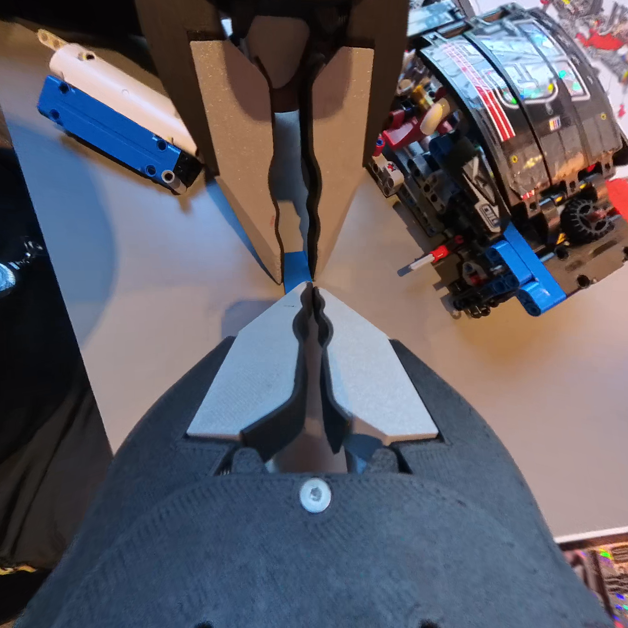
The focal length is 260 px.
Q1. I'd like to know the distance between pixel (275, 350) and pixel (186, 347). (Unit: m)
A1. 0.086 m

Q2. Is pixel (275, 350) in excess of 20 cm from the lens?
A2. no

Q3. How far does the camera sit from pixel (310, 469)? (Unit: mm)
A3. 142 mm

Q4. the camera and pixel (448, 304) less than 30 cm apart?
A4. yes

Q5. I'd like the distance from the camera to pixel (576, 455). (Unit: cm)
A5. 15.3 cm

